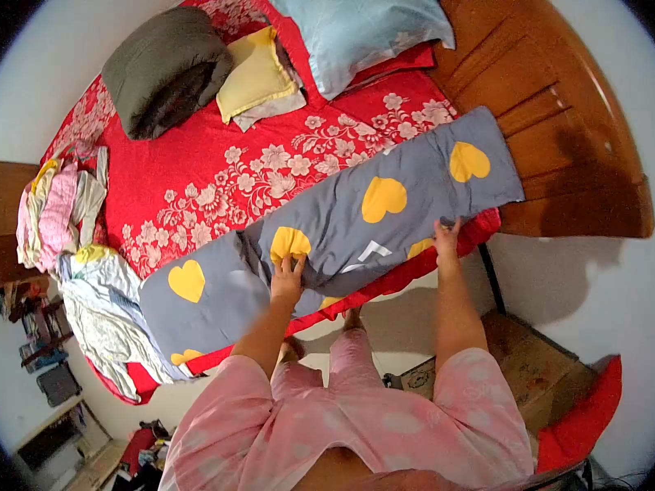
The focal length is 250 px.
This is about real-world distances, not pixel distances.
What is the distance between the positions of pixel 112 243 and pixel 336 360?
1.107 meters

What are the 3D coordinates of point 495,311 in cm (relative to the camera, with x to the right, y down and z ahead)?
(88.0, 34.0, 106.7)

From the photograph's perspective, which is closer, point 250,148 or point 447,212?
point 447,212

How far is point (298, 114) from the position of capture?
2.406ft

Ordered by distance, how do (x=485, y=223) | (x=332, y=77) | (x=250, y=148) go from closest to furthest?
(x=332, y=77) < (x=485, y=223) < (x=250, y=148)

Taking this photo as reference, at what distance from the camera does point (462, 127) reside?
585mm

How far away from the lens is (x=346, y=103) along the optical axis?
2.373ft

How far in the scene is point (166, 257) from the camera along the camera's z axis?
2.733 ft

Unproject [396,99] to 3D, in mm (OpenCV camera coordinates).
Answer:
(222, -480, 702)

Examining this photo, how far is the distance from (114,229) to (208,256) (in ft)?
2.241

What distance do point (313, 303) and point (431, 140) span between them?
0.589 meters

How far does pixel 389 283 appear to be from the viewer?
2.455 feet

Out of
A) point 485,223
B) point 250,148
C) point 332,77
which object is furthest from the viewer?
point 250,148

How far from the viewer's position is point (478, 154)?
59.0cm

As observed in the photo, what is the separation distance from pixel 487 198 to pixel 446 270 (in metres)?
0.305

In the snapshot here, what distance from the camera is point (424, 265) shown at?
74.5 centimetres

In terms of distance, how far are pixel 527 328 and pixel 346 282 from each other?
3.105 feet

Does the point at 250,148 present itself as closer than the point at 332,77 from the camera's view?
No

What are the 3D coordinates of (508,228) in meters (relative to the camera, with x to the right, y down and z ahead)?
(0.633, -0.064, 0.711)

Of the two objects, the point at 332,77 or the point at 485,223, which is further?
the point at 485,223

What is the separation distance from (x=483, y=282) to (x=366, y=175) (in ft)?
3.813

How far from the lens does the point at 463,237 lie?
69.0 cm

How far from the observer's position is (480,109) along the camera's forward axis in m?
0.522
